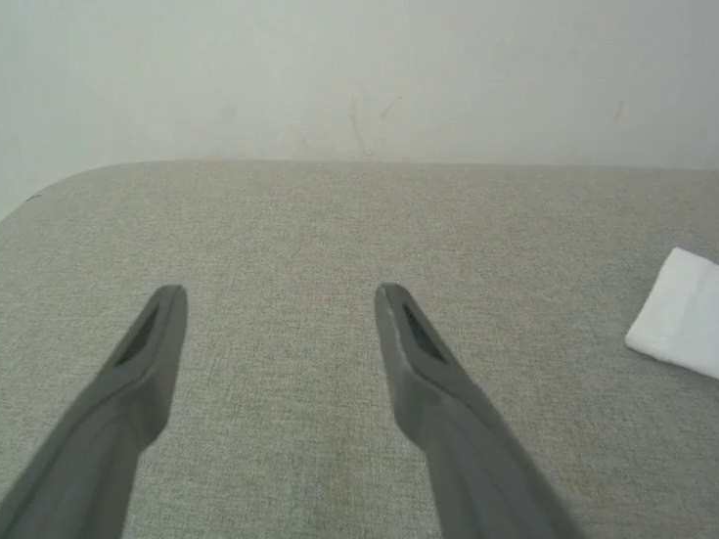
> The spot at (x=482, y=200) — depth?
33.7 cm.
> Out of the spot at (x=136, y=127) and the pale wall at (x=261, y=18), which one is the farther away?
The spot at (x=136, y=127).
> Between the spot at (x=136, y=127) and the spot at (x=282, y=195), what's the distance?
31.0 cm.
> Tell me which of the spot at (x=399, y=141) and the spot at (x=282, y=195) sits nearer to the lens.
The spot at (x=282, y=195).
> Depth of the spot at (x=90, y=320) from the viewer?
25.4 cm.
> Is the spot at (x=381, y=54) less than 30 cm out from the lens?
Nope.
